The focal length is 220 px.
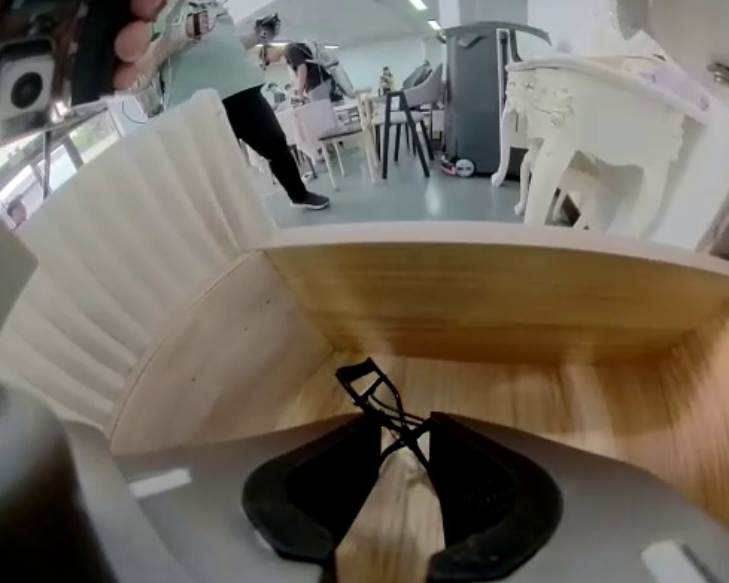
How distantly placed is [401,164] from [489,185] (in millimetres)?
841

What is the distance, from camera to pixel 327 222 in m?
1.420

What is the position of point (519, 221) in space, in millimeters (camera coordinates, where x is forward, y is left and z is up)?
(996, -804, 393)

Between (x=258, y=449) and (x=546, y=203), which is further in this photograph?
(x=546, y=203)

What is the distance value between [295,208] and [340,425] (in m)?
1.831

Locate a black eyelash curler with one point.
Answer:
[370,391]

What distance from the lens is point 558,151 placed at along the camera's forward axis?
1.238ft

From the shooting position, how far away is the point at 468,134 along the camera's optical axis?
125.4cm

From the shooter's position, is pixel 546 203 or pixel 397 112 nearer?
pixel 546 203

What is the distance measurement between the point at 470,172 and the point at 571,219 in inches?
30.43

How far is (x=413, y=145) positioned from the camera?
1953 millimetres

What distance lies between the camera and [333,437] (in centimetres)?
7.2

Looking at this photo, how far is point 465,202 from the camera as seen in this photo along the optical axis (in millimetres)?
1221

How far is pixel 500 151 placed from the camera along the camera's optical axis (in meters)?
1.202

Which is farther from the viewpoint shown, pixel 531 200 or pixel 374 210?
pixel 374 210

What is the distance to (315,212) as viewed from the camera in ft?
5.133

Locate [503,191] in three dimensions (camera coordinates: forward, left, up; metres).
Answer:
(1.213, -0.859, 0.666)

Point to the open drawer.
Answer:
(500, 292)

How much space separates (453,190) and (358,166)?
1.071 m
